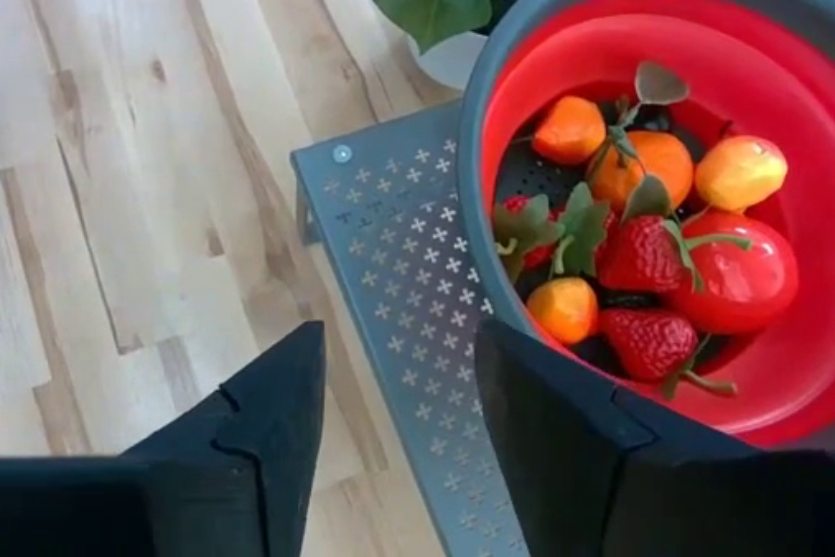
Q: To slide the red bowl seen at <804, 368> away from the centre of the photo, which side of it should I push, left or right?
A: Left
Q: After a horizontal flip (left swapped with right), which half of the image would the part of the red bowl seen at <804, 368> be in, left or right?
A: Left
